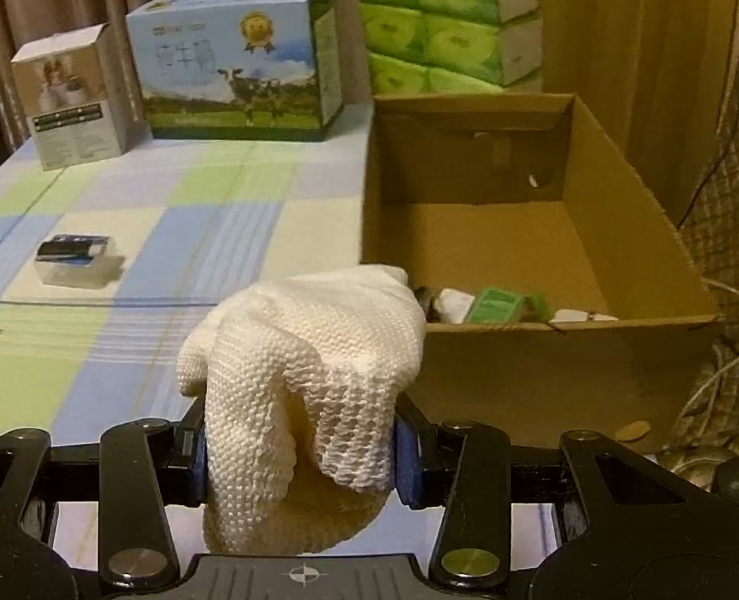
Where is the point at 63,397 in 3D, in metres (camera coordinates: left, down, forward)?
(0.252, 0.085, 0.422)

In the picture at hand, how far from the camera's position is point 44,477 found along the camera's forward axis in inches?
2.96

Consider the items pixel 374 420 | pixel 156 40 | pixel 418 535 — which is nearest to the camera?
pixel 374 420

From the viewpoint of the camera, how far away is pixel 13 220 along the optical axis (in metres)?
0.637

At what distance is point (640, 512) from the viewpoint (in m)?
0.068

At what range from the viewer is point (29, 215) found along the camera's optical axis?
644 millimetres

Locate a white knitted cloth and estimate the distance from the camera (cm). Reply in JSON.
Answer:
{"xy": [305, 368], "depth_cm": 11.5}

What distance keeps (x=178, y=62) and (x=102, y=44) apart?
0.114m

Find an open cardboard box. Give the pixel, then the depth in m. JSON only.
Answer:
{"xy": [532, 353], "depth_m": 0.294}

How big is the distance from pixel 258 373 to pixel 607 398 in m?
0.269

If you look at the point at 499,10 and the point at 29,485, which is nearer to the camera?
the point at 29,485

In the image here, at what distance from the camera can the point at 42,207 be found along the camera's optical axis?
66.0 cm

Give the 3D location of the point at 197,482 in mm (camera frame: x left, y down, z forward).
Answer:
(31, 34, 98)

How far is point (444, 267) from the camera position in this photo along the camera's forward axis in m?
0.532

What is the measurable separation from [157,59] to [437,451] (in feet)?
2.489

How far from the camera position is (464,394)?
0.317 m

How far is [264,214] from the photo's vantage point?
0.618m

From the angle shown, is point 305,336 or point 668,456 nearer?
point 305,336

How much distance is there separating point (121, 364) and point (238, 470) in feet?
1.291
